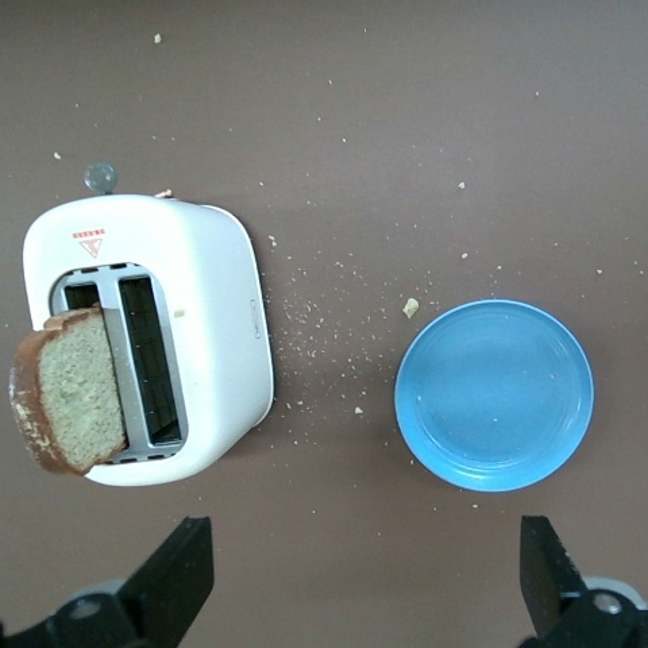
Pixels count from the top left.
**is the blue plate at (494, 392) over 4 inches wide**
yes

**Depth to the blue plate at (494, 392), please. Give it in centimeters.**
about 54.3 centimeters

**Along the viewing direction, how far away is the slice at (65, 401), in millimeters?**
about 339 millimeters

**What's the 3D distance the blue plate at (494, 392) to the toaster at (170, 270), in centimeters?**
about 33.0 centimeters

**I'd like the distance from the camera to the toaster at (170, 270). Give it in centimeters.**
about 37.7 centimeters

